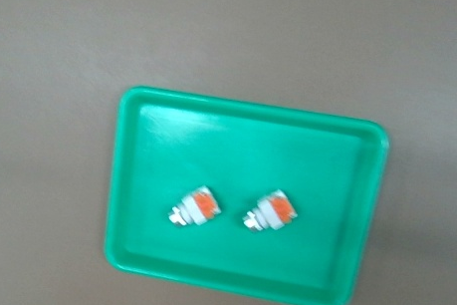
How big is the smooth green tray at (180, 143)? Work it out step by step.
Real span ≈ 34.0 cm
Edges: (112, 178), (371, 219)
Span in the image = √((371 - 112)² + (219 - 178)²) = 262 px
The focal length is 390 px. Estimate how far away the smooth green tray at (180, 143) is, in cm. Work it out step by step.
Depth = focal length × real span / span in the image = 390 × 34.0 / 262 = 50.6 cm
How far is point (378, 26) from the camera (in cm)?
46.3
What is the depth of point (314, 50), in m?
0.477
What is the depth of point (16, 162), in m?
0.550
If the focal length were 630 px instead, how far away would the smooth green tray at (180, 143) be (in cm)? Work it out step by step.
Depth = focal length × real span / span in the image = 630 × 34.0 / 262 = 81.8 cm
